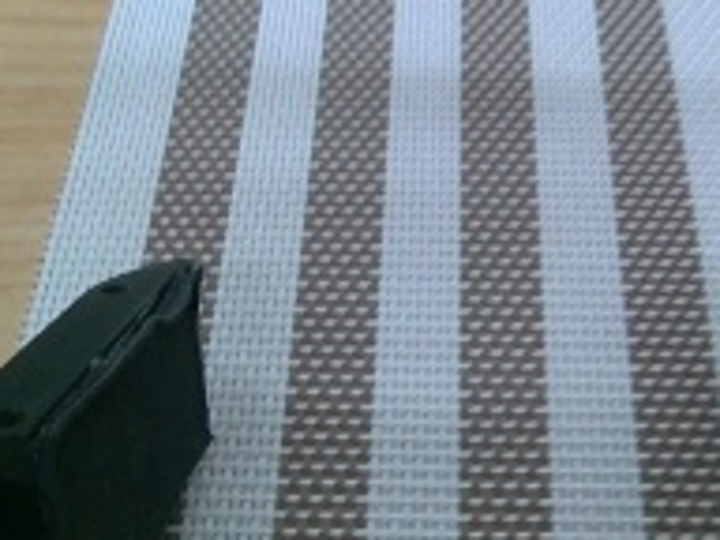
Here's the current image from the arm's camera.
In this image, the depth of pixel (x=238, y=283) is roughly 117 mm.
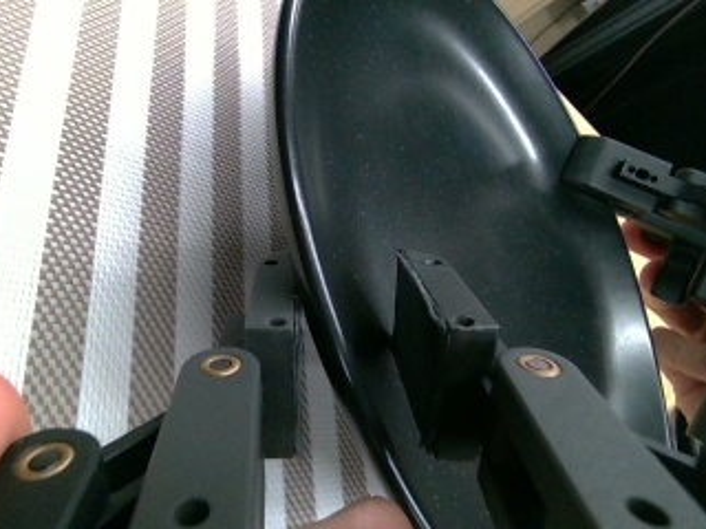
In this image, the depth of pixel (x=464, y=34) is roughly 202 mm.
